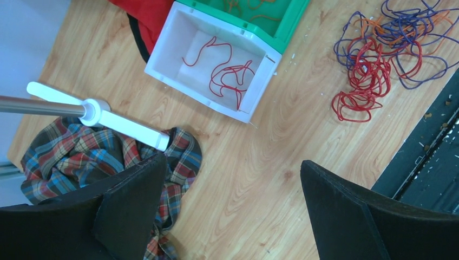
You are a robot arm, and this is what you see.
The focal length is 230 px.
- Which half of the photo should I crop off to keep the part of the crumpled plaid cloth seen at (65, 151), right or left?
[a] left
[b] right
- b
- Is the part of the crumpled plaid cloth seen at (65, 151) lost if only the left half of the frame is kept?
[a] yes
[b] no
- b
